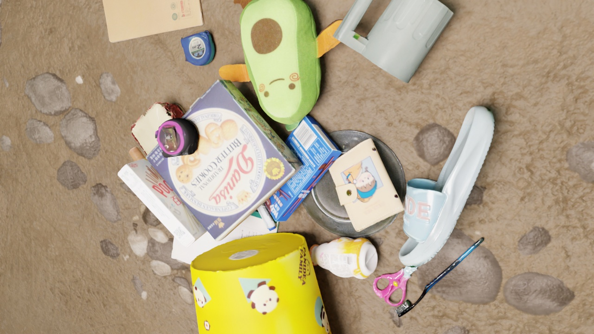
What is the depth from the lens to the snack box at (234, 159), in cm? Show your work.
Edge pixels: (186, 112), (264, 202)
Physical size parallel to the image plane ≈ 18.6 cm
Apparent size = √((264 − 186)² + (202 − 112)²) = 119 px
Focal length ≈ 430 px
Depth = focal length × physical size / apparent size = 430 × 18.6 / 119 = 67.2 cm
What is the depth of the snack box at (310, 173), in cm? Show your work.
Edge pixels: (325, 132), (266, 205)
Physical size parallel to the image plane ≈ 15.1 cm
Apparent size = √((325 − 266)² + (205 − 132)²) = 94 px
Depth = focal length × physical size / apparent size = 430 × 15.1 / 94 = 69.1 cm
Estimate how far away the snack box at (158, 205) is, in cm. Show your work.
Edge pixels: (128, 163), (198, 238)
Physical size parallel to the image plane ≈ 16.5 cm
Apparent size = √((198 − 128)² + (238 − 163)²) = 103 px
Depth = focal length × physical size / apparent size = 430 × 16.5 / 103 = 68.9 cm
